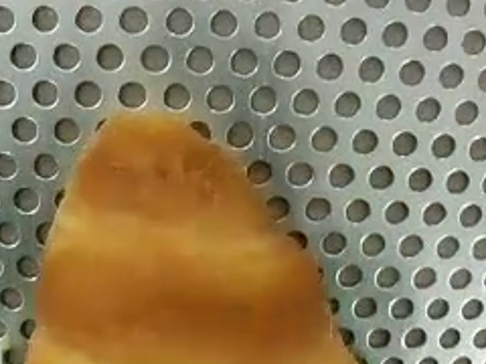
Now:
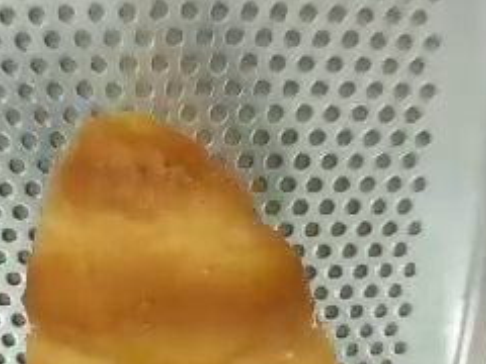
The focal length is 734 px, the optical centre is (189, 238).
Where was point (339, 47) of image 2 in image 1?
[443, 14]
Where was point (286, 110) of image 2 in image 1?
[367, 96]
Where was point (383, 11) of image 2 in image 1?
out of view
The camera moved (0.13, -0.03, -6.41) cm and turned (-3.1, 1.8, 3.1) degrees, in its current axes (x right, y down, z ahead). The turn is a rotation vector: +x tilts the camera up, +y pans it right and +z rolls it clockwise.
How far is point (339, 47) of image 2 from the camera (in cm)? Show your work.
In image 1: (443, 14)
Lens distortion: too large to triangulate
Depth ≈ 19.4 cm
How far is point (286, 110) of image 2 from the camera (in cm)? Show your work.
In image 1: (367, 96)
Lens distortion: too large to triangulate
Depth ≈ 20.0 cm
